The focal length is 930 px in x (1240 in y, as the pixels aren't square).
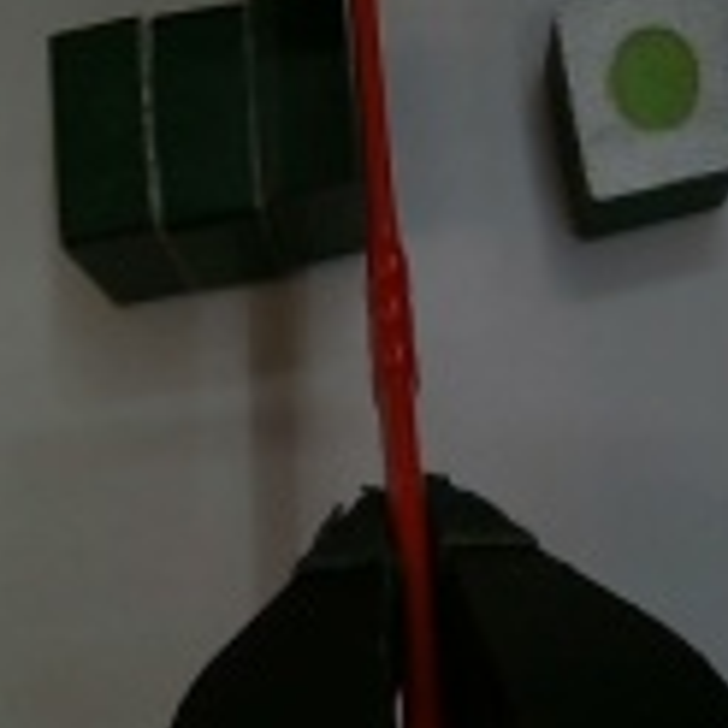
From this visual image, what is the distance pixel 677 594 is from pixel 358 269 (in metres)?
0.097

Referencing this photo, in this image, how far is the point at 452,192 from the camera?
23.6 centimetres

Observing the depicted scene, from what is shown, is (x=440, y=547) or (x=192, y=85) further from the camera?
(x=192, y=85)

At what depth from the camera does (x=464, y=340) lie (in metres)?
0.229

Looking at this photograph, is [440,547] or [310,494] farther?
[310,494]

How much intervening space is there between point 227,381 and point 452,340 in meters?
0.056

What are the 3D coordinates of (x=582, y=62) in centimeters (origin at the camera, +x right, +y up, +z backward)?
(5.1, 5.2, -21.4)

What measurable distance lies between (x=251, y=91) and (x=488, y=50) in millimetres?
71

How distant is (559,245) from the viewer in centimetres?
23.1

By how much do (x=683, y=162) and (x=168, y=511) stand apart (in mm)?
136

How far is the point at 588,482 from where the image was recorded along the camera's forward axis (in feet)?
0.722

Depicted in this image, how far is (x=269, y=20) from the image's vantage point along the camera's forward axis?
0.204m

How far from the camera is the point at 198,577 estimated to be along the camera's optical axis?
22.3cm

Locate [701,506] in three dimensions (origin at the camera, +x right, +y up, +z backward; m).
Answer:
(0.080, -0.025, -0.217)

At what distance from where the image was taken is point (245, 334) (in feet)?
0.764

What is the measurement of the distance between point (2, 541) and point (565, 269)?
0.148 metres

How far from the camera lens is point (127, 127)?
203 millimetres

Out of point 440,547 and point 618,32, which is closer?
point 440,547

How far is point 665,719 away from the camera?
2.98 inches

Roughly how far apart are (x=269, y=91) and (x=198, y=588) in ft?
0.292

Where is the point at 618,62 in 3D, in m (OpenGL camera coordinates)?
(0.059, 0.052, -0.214)
